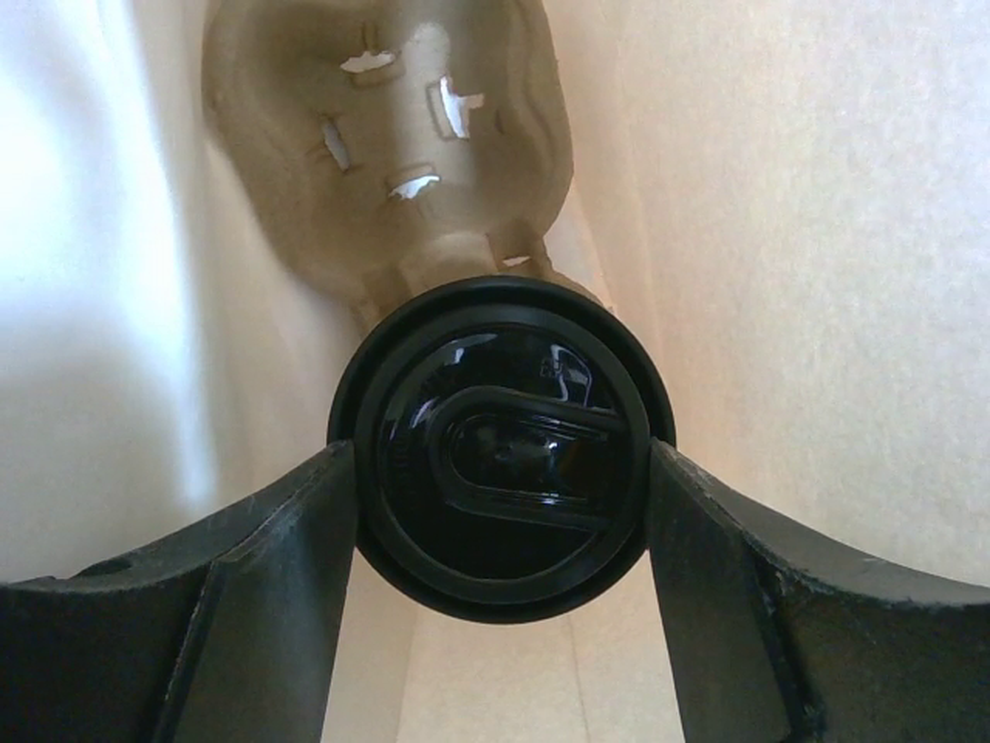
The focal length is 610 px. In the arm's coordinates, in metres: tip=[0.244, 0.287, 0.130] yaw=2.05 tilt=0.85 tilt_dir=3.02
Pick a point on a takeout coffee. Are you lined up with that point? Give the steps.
Takeout coffee: at (498, 418)
Spot straight below the gripper: (501, 454)
Gap right in the image ~ -0.003 m
Gap up in the image ~ 0.011 m
Image right, in the arm's axes = (cos(yaw), sin(yaw)) = (cos(2.05), sin(2.05)) = (-0.461, 0.887)
Image up, in the arm's axes = (-sin(yaw), cos(yaw)) = (-0.887, -0.461)
Move = gap right * image right + gap up * image up = -0.003 * (-0.461, 0.887) + 0.011 * (-0.887, -0.461) = (-0.008, -0.008) m
New position = tip + move = (0.244, 0.287) + (-0.008, -0.008) = (0.236, 0.279) m
Length of the move = sqrt((-0.008)**2 + (-0.008)**2) = 0.011 m
Lined up (within 0.02 m)? 0.011 < 0.02, so yes
